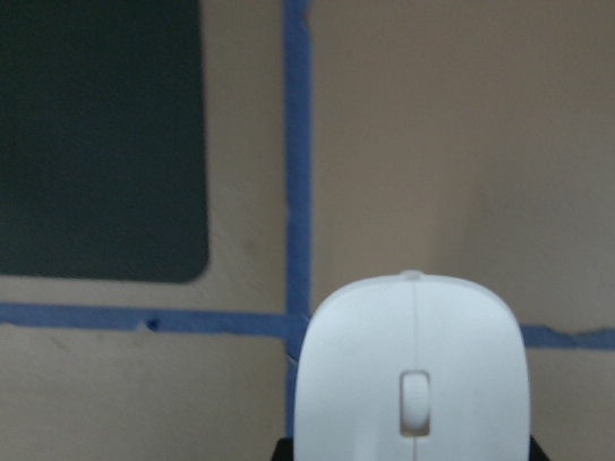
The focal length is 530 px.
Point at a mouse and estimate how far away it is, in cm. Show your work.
Position in the image: (413, 425)
Edge pixels: (295, 407), (529, 407)
Span in pixels = 529 - 295 = 234 px
True span ≈ 6.0 cm
Depth = focal length * true span / span in pixels = 530 * 6.0 / 234 = 13.6 cm
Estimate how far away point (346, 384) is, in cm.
13.6
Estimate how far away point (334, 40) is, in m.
0.19
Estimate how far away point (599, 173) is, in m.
0.21
